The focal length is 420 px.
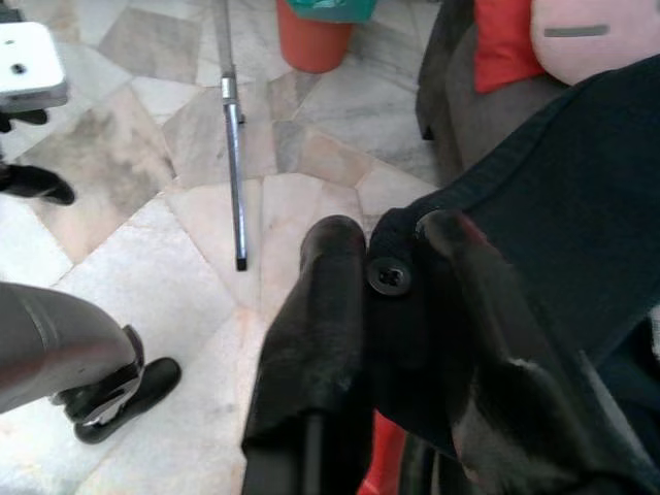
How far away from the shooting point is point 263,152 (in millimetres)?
1025

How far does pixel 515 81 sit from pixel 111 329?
0.672 meters

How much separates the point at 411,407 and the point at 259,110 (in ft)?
3.558

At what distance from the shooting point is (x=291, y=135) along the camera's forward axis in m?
1.057

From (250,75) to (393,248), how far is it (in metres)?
1.150

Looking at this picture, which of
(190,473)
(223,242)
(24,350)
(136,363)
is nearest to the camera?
(24,350)

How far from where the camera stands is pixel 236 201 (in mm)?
786

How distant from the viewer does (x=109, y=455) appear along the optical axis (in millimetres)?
712

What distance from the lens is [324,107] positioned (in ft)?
3.648

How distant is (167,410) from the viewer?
2.472 ft

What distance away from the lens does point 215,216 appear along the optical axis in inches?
36.76

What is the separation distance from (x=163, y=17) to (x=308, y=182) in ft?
2.233

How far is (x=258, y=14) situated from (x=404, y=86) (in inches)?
19.26

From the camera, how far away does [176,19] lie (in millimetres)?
1193

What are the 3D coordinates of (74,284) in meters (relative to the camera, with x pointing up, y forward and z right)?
(-0.084, 0.830, -0.510)

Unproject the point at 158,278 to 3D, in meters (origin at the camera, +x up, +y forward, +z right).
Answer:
(-0.076, 0.856, -0.353)

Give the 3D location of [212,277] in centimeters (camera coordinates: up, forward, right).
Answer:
(-7.5, 87.1, -24.5)

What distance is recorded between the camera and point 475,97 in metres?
0.733

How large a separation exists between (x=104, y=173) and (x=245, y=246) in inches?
15.18

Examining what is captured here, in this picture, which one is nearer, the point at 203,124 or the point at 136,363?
the point at 136,363

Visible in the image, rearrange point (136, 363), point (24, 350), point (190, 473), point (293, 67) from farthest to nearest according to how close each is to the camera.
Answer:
point (293, 67), point (190, 473), point (136, 363), point (24, 350)

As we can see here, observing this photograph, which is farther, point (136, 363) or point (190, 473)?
point (190, 473)

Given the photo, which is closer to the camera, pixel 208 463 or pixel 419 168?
pixel 208 463
